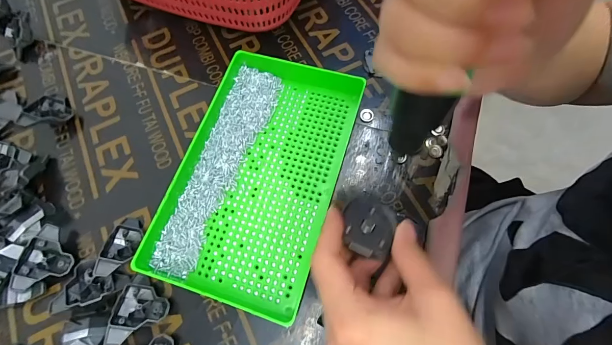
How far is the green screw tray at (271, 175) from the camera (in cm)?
30.8
